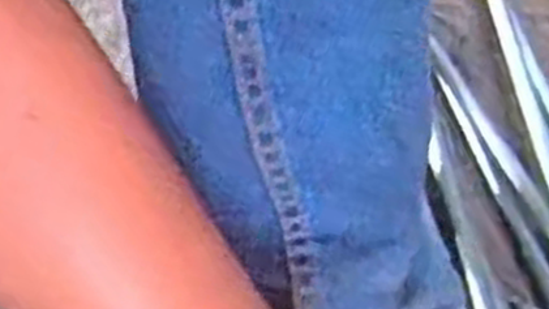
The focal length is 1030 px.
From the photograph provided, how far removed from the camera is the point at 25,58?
0.293 m

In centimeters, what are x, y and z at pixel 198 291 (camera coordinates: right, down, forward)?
(-2.3, 4.2, 32.1)

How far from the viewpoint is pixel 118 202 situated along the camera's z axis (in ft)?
1.021

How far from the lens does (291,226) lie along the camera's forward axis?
0.392 m

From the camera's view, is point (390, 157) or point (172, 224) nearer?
point (172, 224)

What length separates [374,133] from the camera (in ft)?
1.267

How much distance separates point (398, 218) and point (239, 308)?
0.327ft

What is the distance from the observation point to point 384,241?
40.3cm

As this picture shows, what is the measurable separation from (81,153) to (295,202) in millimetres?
107

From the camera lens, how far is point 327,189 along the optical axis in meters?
0.389

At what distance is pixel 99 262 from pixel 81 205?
0.060 feet

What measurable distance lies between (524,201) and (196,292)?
33.4 centimetres

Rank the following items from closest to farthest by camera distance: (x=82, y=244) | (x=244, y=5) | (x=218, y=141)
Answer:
(x=82, y=244) < (x=244, y=5) < (x=218, y=141)

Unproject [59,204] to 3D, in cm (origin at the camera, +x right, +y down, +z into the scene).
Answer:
(-6.2, 1.4, 30.6)

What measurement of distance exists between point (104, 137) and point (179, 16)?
74 millimetres

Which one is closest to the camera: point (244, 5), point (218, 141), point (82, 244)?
point (82, 244)

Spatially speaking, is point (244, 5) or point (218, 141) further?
point (218, 141)

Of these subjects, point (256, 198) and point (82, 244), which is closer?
point (82, 244)

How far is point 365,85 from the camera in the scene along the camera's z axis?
37.7 cm

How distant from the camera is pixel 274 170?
0.382m

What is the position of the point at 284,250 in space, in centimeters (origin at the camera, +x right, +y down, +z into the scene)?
(0.4, 3.6, 39.1)

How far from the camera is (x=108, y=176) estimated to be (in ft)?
1.015

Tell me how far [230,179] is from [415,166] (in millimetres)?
72
